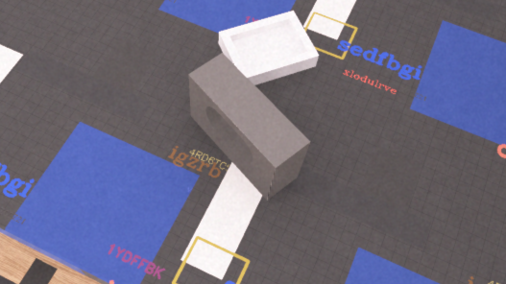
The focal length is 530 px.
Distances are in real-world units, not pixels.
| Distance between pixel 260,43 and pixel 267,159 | 174 mm |
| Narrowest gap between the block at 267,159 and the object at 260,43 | 20 mm |
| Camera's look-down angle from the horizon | 62° |
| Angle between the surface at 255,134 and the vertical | 90° |
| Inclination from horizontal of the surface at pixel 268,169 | 90° |
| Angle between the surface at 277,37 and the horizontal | 0° |
